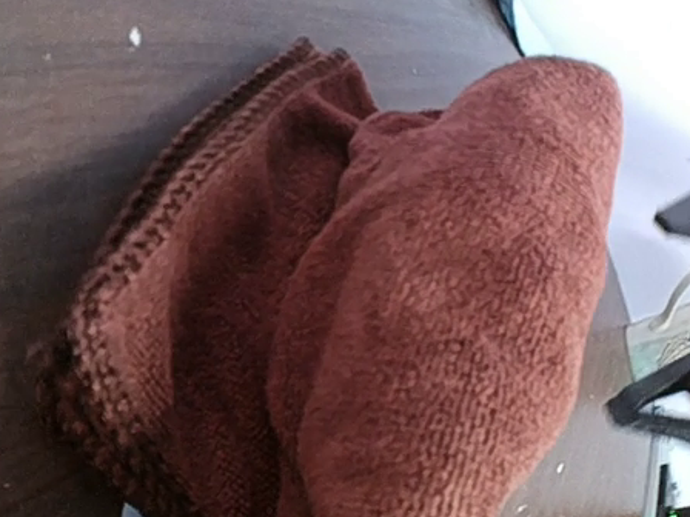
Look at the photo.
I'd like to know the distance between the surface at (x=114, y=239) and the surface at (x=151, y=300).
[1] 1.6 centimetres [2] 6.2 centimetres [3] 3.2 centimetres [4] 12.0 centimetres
1
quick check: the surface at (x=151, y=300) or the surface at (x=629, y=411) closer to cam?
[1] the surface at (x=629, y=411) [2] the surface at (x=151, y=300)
2
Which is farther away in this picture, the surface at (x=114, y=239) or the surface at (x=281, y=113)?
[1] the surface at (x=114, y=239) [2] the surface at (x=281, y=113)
2
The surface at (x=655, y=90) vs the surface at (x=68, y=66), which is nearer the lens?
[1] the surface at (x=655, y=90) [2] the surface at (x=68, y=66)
2
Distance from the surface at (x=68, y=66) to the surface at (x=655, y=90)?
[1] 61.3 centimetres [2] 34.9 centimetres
1
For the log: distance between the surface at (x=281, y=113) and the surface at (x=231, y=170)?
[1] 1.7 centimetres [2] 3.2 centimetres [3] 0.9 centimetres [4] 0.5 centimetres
2
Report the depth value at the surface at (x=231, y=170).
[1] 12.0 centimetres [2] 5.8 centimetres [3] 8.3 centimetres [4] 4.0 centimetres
1
